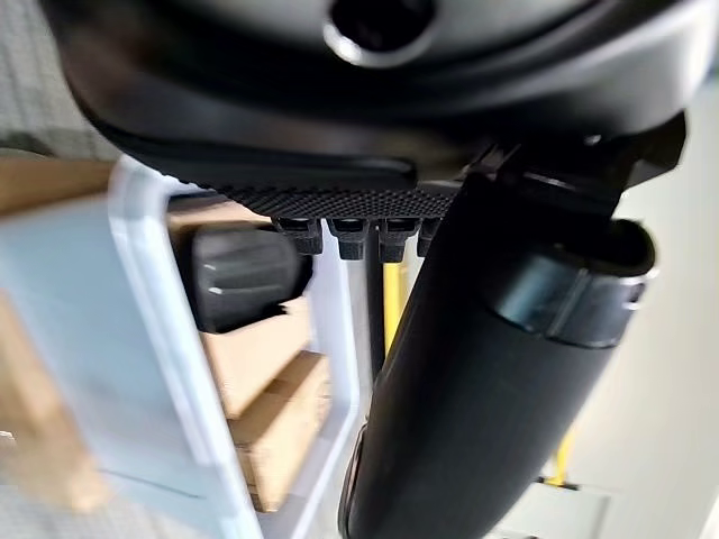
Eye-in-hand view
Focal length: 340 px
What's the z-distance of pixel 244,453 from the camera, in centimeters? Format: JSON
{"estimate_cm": 49.2}

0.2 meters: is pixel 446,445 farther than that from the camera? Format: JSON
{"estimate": false}

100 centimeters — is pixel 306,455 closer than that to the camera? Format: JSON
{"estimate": true}

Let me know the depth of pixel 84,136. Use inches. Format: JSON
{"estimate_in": 24.3}

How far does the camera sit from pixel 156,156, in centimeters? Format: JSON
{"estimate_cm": 6.0}

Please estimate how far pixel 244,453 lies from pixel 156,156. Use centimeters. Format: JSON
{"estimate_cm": 52.9}

